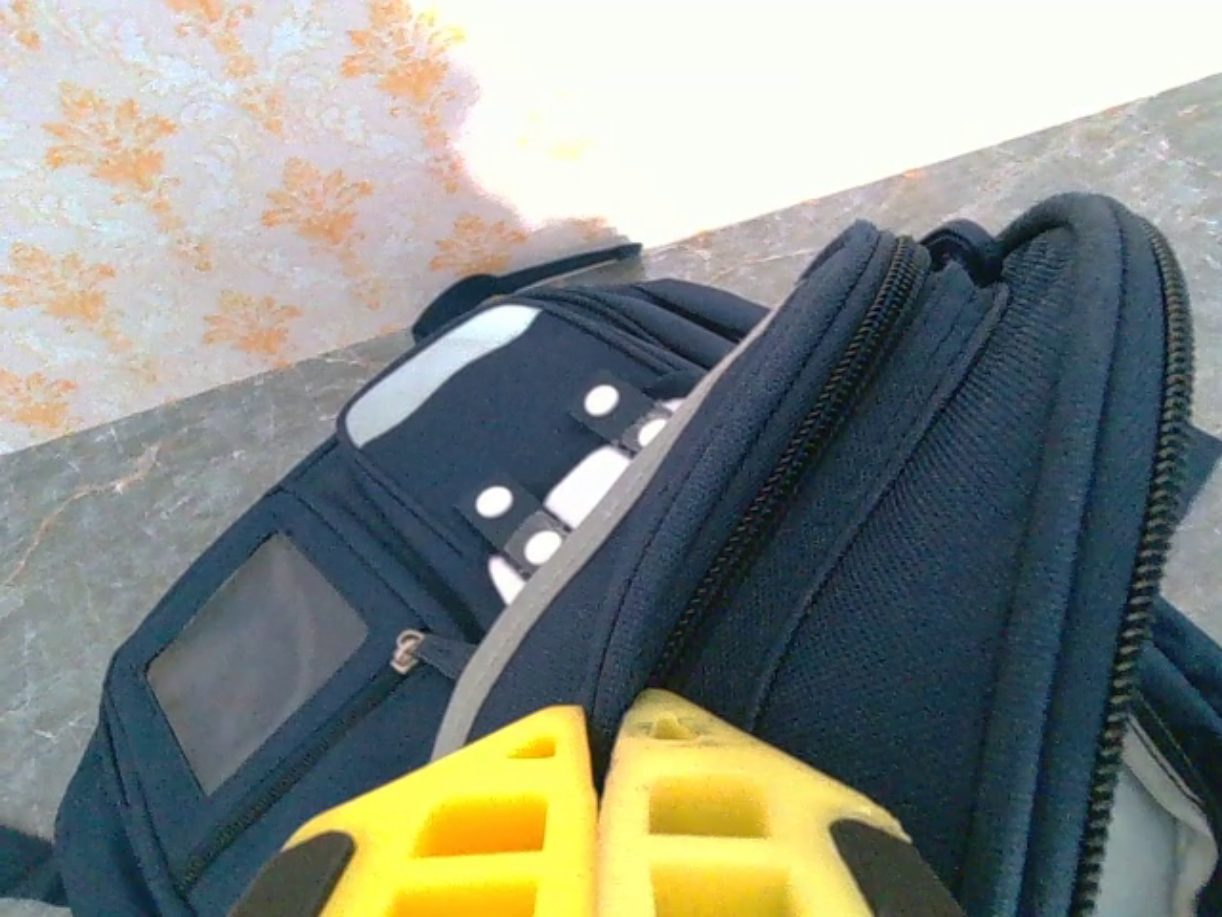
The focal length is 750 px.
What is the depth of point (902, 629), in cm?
10.0
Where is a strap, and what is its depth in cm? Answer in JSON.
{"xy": [478, 287], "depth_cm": 47.2}
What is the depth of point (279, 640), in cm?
26.8
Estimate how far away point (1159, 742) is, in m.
0.24
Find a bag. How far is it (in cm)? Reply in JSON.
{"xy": [867, 516], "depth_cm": 10.8}
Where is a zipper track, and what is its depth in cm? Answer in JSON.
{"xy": [905, 272], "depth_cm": 11.2}
